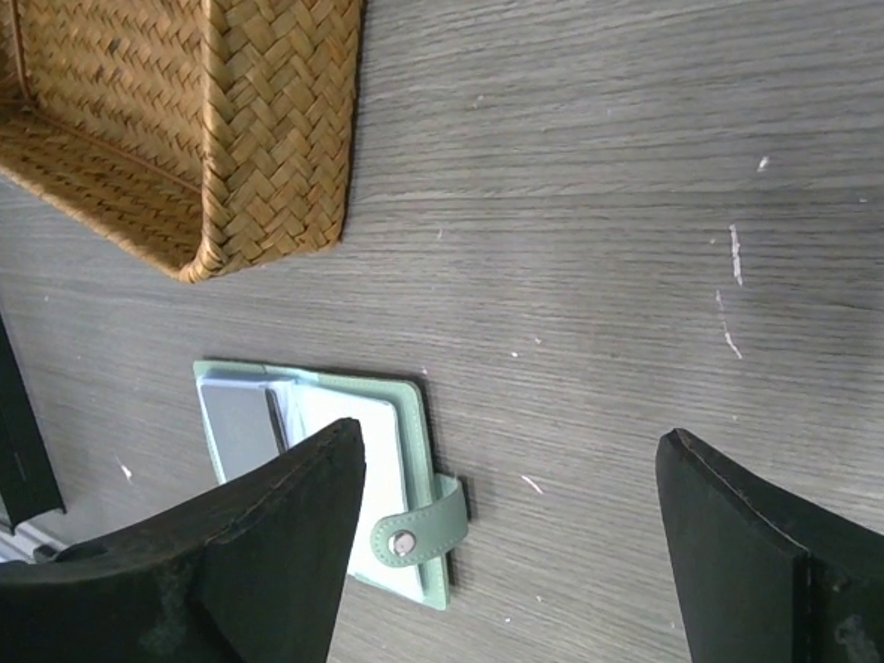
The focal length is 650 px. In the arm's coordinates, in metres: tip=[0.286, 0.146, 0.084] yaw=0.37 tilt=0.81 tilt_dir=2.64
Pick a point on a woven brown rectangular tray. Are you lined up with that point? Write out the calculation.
Woven brown rectangular tray: pixel (156, 111)
Going straight down, the gripper lands at: (639, 360)
Error right in the image ≈ -0.246 m
Error up in the image ≈ 0.084 m
Image right, in the arm's axes = (cos(yaw), sin(yaw)) = (cos(0.37), sin(0.37)) = (0.932, 0.362)
Image up, in the arm's axes = (-sin(yaw), cos(yaw)) = (-0.362, 0.932)
Move = error right × image right + error up × image up = -0.246 × (0.932, 0.362) + 0.084 × (-0.362, 0.932) = (-0.260, -0.011) m
Goal = tip + move = (0.286, 0.146) + (-0.260, -0.011) = (0.026, 0.135) m
Length of the move = √((-0.260)² + (-0.011)²) = 0.260 m
Lined up (within 0.02 m)? 0.260 ≥ 0.02, so no
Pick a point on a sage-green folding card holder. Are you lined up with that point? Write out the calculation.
Sage-green folding card holder: pixel (410, 539)
Going straight down, the gripper lands at: (639, 360)
Error right in the image ≈ -0.076 m
Error up in the image ≈ -0.077 m
Image right, in the arm's axes = (cos(yaw), sin(yaw)) = (cos(0.37), sin(0.37)) = (0.932, 0.362)
Image up, in the arm's axes = (-sin(yaw), cos(yaw)) = (-0.362, 0.932)
Move = error right × image right + error up × image up = -0.076 × (0.932, 0.362) + (-0.077) × (-0.362, 0.932) = (-0.043, -0.099) m
Goal = tip + move = (0.286, 0.146) + (-0.043, -0.099) = (0.243, 0.047) m
Length of the move = √((-0.043)² + (-0.099)²) = 0.108 m
Lined up (within 0.02 m)? 0.108 ≥ 0.02, so no
